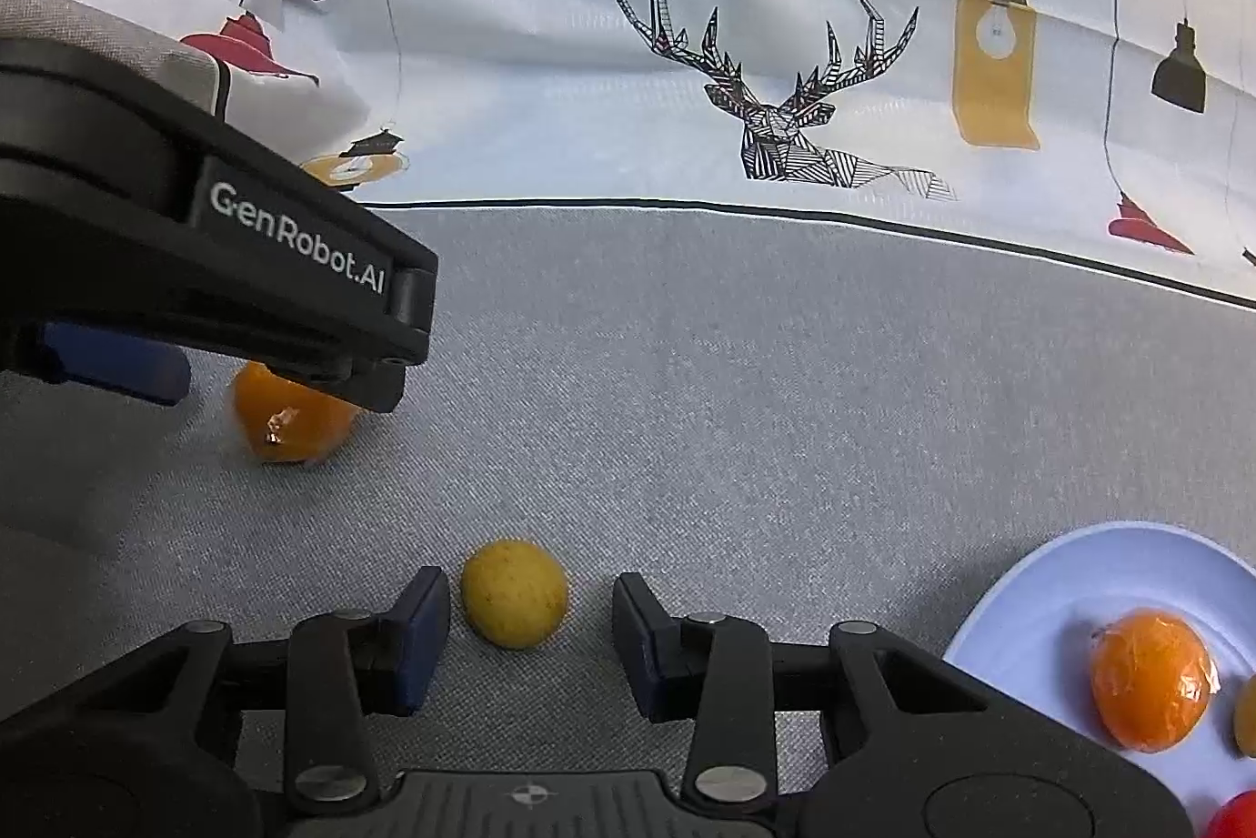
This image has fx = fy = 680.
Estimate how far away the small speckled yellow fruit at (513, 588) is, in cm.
16.7
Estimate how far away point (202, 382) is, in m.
0.24
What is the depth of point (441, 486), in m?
0.20
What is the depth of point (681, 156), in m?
0.34
